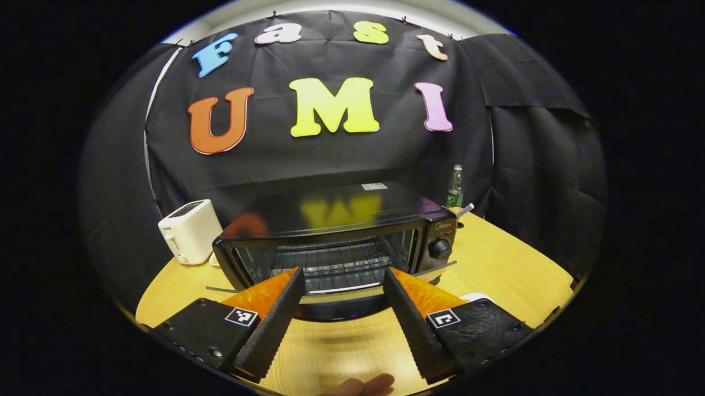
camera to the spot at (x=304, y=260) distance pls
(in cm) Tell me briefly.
32.5 centimetres or so.

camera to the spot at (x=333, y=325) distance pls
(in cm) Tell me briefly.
20.9 centimetres or so.

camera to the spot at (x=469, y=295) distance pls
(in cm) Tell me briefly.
22.3 centimetres or so.

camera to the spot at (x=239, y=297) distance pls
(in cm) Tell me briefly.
8.2 centimetres or so.

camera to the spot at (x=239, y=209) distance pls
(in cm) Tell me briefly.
57.5 centimetres or so.

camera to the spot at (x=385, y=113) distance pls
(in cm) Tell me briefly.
59.6 centimetres or so.

